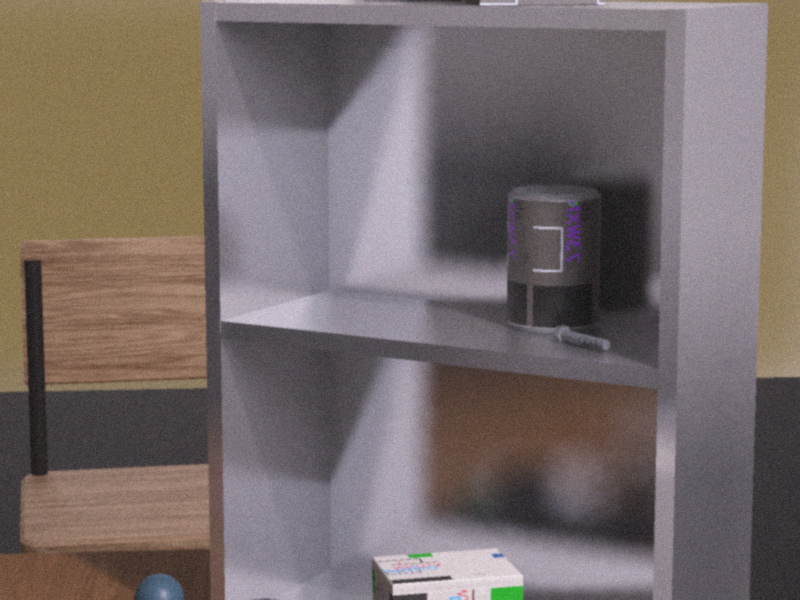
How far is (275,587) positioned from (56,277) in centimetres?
162.3

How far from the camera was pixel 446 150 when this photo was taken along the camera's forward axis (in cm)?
169.2

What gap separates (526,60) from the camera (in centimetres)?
164.2

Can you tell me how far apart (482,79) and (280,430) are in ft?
1.14

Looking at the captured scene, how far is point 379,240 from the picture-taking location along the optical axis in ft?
5.71

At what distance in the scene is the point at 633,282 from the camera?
5.332ft

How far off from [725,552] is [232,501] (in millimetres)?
410

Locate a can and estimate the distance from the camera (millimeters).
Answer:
[553,257], 1561 millimeters

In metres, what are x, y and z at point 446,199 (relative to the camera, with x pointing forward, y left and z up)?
(1.700, -0.040, 0.086)

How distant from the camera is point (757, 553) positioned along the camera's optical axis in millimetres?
4414

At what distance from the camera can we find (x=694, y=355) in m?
1.46

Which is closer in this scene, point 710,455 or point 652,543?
point 710,455

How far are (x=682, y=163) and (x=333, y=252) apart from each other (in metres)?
0.44

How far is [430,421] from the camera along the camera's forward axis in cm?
174.1

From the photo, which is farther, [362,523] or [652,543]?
[362,523]

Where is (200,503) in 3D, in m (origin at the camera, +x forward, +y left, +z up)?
(3.143, 0.314, -0.321)

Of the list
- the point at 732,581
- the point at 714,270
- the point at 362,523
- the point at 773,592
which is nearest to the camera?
the point at 714,270

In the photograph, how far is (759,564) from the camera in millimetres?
4336
